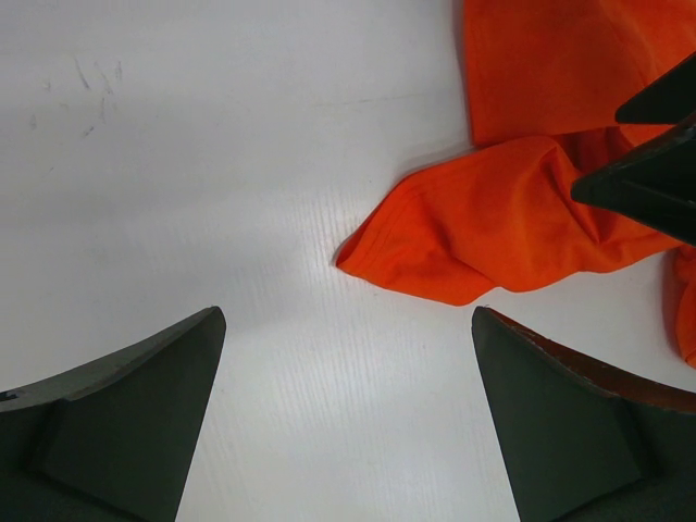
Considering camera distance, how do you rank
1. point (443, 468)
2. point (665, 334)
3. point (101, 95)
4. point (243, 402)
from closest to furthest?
point (101, 95), point (243, 402), point (443, 468), point (665, 334)

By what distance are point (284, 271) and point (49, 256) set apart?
0.142m

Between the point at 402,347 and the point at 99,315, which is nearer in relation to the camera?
the point at 99,315

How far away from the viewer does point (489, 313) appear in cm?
13.4

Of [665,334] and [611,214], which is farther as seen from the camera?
[665,334]

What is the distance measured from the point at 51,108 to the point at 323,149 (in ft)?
0.534

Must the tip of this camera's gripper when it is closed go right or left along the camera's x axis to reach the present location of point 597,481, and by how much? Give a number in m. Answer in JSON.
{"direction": "right", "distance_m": 0.045}

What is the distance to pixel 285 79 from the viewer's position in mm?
281

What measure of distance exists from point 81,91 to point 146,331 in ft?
0.489

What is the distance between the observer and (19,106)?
24.1 centimetres

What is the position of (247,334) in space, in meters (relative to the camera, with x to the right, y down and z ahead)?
(-0.071, 0.046, 0.293)

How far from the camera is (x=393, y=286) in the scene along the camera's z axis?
30.6 centimetres

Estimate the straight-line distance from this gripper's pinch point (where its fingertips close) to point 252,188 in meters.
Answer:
0.163

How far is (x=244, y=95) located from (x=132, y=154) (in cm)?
7.9

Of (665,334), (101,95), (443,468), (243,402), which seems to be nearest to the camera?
(101,95)

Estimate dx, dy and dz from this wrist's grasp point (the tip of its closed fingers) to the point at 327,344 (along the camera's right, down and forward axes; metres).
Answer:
(-0.015, 0.038, 0.161)

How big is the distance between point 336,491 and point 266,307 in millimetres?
155

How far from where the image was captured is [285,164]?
0.942ft

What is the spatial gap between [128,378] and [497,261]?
267 millimetres

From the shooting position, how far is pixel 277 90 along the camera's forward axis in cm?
28.0

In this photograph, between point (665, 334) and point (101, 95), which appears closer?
point (101, 95)

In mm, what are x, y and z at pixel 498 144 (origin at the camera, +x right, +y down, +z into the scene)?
(107, -90, 308)

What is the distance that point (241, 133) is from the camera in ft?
0.908

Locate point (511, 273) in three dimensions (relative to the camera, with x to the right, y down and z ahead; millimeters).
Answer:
(118, 4, 312)

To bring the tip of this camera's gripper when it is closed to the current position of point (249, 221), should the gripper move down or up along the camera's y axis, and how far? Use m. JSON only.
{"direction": "up", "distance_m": 0.048}

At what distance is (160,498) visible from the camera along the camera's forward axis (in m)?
0.102

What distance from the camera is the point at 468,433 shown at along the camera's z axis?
35.5 centimetres
